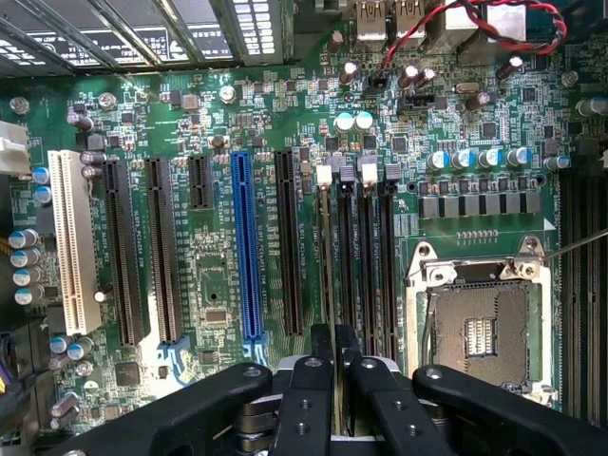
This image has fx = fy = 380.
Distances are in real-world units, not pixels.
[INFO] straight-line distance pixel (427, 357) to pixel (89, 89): 21.5 centimeters.
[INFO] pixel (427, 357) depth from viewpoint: 19.2 centimeters.
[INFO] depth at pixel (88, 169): 17.2 centimeters.
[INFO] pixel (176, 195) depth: 18.6 centimeters.
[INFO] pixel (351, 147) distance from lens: 18.5 centimeters.
